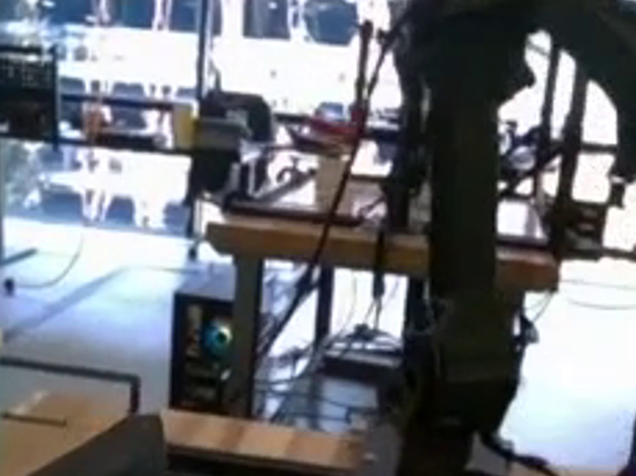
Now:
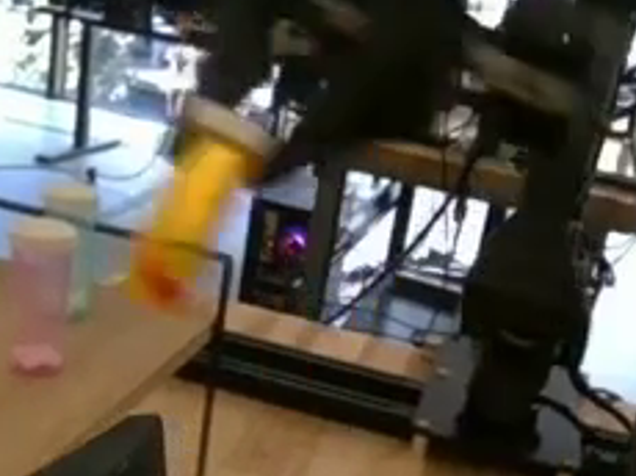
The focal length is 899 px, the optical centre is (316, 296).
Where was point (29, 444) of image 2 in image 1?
out of view
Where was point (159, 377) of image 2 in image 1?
out of view
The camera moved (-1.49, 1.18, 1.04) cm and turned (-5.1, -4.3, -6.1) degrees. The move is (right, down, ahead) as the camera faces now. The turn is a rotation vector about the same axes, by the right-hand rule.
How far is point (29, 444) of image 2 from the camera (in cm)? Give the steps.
In image 1: out of view, so can't triangulate
Depth ≈ 32.5 cm
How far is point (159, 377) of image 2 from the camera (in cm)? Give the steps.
In image 1: out of view, so can't triangulate
Depth ≈ 40.7 cm
